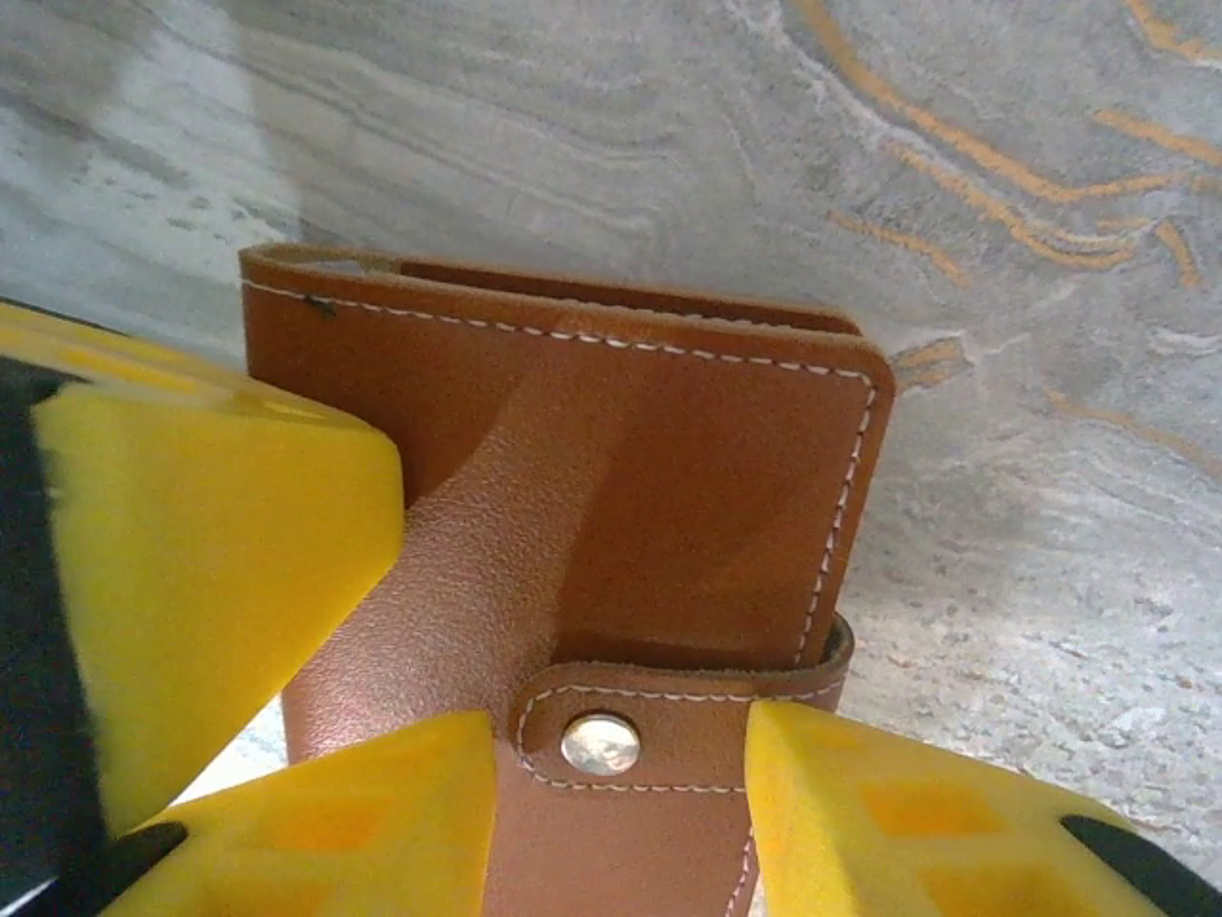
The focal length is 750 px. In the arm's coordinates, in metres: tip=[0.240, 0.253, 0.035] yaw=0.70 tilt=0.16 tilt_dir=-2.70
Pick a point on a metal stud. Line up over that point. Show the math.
Metal stud: at (600, 744)
Spot straight below the gripper: (621, 741)
Error right in the picture: about -0.002 m
Error up in the picture: about 0.001 m
Picture right, in the arm's axes = (cos(yaw), sin(yaw)) = (cos(0.70), sin(0.70)) = (0.765, 0.644)
Picture up, in the arm's axes = (-sin(yaw), cos(yaw)) = (-0.644, 0.765)
Move = error right * picture right + error up * picture up = -0.002 * (0.765, 0.644) + 0.001 * (-0.644, 0.765) = (-0.002, -0.001) m
New position = tip + move = (0.240, 0.253) + (-0.002, -0.001) = (0.238, 0.252) m
Distance to move = sqrt((-0.002)^2 + (-0.001)^2) = 0.002 m
Lined up already (within 0.02 m)? 0.002 < 0.02, so yes
